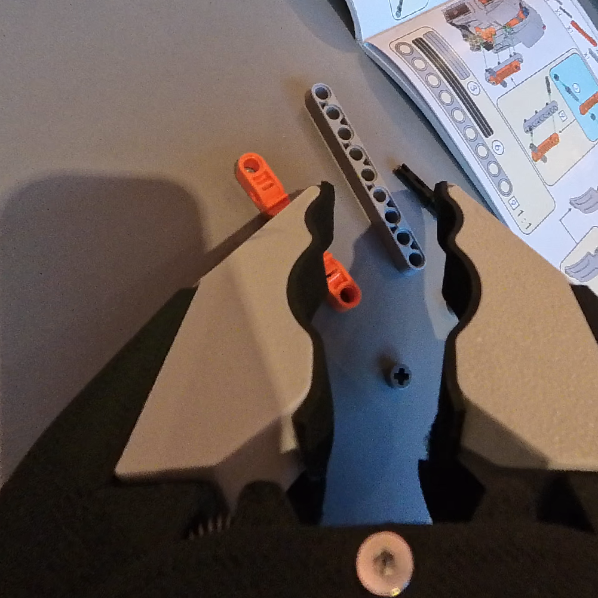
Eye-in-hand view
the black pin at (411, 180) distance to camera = 6 in
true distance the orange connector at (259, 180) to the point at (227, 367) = 3 in
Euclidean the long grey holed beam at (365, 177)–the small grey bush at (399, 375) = 3 in
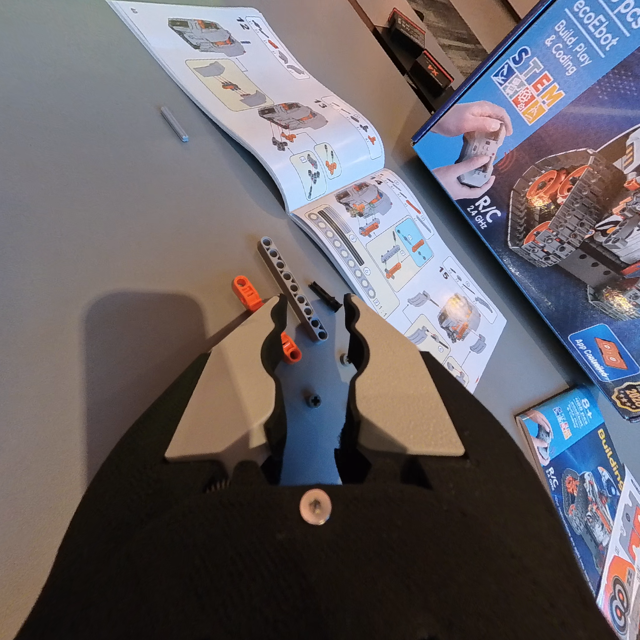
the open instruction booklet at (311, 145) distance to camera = 8 in
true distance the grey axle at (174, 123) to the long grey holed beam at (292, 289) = 5 in
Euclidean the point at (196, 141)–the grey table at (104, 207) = 3 in
